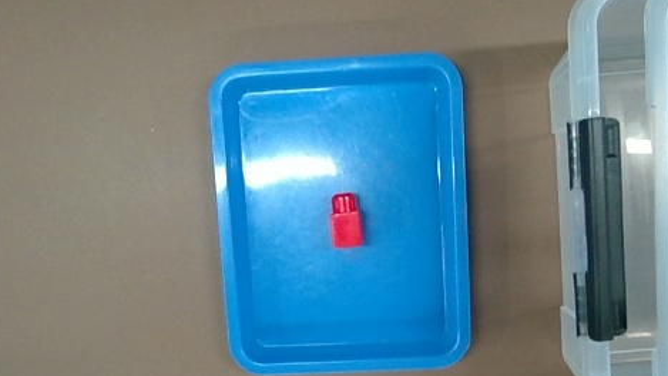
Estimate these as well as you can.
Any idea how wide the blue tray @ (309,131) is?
26.2 centimeters or so.
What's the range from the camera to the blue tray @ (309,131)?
It's 60.2 centimeters away.
